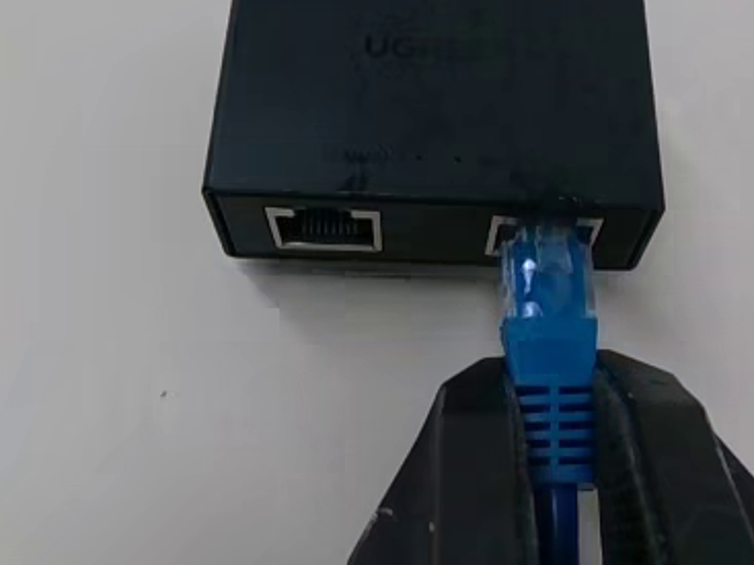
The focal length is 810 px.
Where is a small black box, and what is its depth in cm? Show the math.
Location: (432, 83)
Opposite edges: (220, 85), (651, 100)
Span in pixels = sqrt((651 - 220)^2 + (100 - 85)^2) = 431 px
True span: about 5.4 cm
Depth = focal length * true span / span in pixels = 810 * 5.4 / 431 = 10.1 cm
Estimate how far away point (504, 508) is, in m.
0.066
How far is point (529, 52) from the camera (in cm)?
10.5
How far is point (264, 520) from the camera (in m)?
0.101
